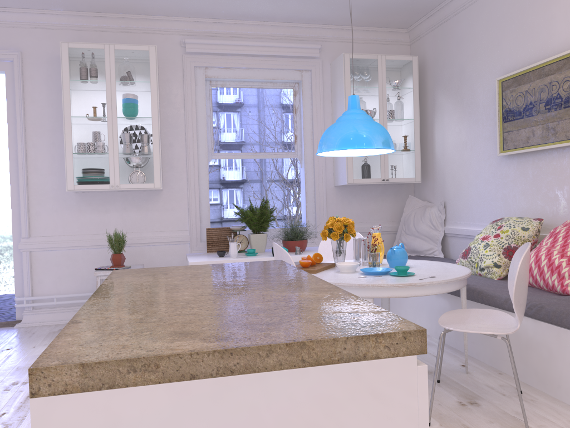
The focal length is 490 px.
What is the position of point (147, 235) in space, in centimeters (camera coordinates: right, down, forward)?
(-136, 21, 488)

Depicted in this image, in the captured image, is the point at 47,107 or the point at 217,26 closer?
the point at 47,107

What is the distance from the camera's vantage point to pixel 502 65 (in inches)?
158

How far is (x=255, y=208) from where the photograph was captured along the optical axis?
15.2 feet

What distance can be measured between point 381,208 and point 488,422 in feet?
10.8

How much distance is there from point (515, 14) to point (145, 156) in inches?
130

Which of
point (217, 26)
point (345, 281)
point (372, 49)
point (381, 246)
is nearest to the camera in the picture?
point (345, 281)

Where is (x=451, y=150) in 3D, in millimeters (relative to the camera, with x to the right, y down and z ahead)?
(1617, -618, 4787)

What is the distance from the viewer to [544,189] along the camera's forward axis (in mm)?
3631

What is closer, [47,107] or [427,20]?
[47,107]

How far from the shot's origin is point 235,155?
5.21 m

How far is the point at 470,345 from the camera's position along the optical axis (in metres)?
3.33

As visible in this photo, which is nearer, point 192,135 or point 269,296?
point 269,296

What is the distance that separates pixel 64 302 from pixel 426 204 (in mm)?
3748

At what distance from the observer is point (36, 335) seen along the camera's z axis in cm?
425

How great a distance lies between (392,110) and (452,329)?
3149mm

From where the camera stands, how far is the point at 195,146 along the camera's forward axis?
16.3ft

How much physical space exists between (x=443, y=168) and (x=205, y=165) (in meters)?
2.40

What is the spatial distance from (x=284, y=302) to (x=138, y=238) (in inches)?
156

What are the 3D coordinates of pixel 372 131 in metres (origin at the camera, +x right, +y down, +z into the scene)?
(0.58, -0.55, 3.29)

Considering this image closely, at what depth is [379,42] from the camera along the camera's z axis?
5414 millimetres

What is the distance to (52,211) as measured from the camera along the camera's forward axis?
469cm

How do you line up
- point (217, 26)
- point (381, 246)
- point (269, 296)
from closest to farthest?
point (269, 296), point (381, 246), point (217, 26)
